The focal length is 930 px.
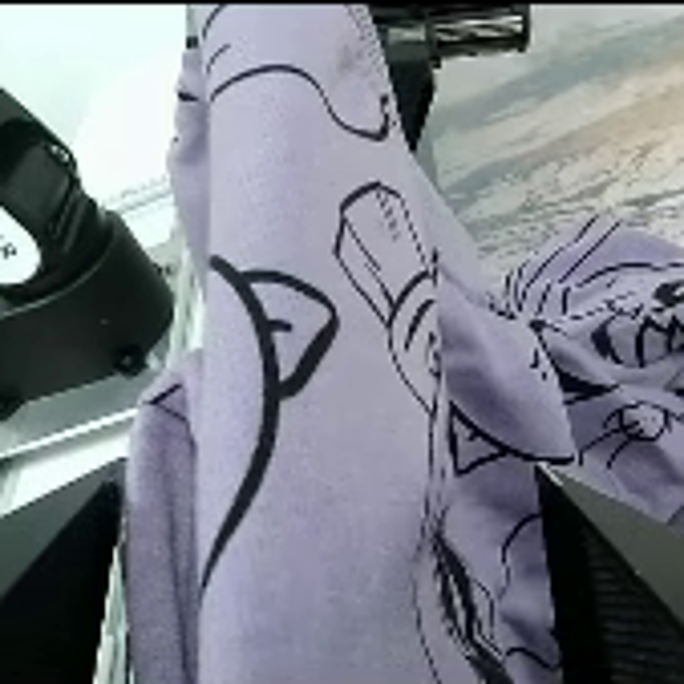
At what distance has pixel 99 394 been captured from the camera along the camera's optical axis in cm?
62.9

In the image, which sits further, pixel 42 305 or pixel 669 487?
pixel 42 305

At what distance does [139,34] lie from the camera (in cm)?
109.8

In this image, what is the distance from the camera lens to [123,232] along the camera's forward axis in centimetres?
64.0

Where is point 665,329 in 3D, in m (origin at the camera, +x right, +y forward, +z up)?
(0.141, 0.408, 0.005)

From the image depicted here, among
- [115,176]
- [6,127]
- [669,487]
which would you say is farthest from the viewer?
[115,176]

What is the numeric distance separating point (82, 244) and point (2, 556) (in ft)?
1.664

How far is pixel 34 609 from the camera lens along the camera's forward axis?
0.118 metres

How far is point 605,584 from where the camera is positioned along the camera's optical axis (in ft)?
0.440

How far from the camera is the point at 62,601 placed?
128mm

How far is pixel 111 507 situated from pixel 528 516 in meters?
0.162

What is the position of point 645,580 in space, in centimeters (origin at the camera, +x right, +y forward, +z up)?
(4.1, 12.4, -3.2)

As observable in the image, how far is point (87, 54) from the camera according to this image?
110.6 cm

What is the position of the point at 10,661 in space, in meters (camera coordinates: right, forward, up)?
(-0.041, 0.112, -0.040)

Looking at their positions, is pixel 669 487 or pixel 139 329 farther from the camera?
pixel 139 329

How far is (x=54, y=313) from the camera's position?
594 millimetres

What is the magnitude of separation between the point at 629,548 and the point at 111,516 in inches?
3.11

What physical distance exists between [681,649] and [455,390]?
0.509 ft

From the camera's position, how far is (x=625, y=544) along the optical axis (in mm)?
135

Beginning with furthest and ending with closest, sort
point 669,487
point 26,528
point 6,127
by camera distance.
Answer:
point 6,127, point 669,487, point 26,528

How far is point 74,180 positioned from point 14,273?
3.33 inches

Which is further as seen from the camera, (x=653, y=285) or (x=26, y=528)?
(x=653, y=285)

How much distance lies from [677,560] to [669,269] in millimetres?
365
